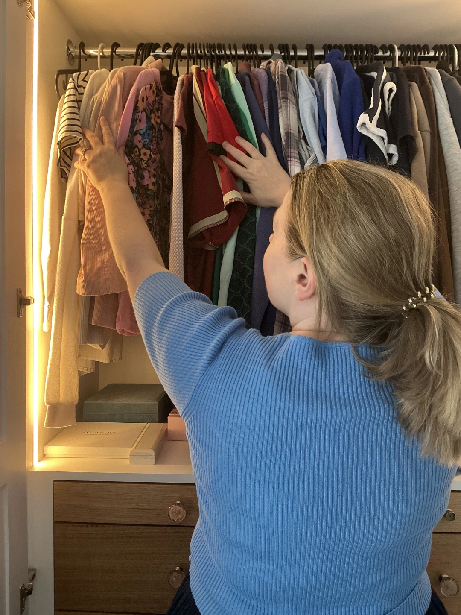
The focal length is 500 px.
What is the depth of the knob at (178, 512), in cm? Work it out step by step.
Edges: (177, 501), (177, 523)
Real size ≈ 4.9 cm
Apparent size = 523 - 501 = 22 px
Distance = focal length · real size / apparent size = 500 · 4.9 / 22 = 111.4 cm
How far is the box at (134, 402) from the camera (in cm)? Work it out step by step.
Edges: (83, 405), (174, 406)
Real size ≈ 27.9 cm
Apparent size = √((174 - 83)² + (406 - 405)²) = 91 px
Distance = focal length · real size / apparent size = 500 · 27.9 / 91 = 153.3 cm
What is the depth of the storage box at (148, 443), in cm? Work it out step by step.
Edges: (159, 422), (139, 464)
Real size ≈ 11.8 cm
Apparent size = √((159 - 139)² + (464 - 422)²) = 47 px
Distance = focal length · real size / apparent size = 500 · 11.8 / 47 = 125.5 cm
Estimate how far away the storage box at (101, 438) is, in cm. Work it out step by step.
Edges: (44, 453), (146, 423)
Real size ≈ 28.0 cm
Apparent size = √((146 - 44)² + (453 - 423)²) = 106 px
Distance = focal length · real size / apparent size = 500 · 28.0 / 106 = 132.1 cm
